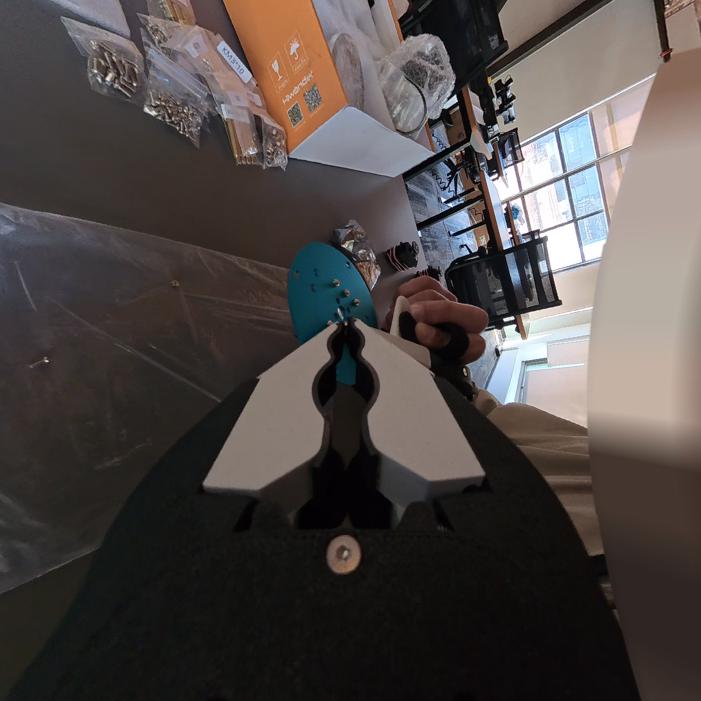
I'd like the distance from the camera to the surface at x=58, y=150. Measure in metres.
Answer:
Around 0.164 metres.
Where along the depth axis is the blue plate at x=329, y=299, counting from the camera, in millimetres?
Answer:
Around 157 millimetres.
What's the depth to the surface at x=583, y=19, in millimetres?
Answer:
Around 4279 millimetres.
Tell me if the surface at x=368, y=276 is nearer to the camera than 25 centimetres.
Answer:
Nope.
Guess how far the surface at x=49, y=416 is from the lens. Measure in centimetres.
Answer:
Around 14.3 centimetres.
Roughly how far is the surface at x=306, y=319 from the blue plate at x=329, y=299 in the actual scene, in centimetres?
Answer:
Around 2.3 centimetres.
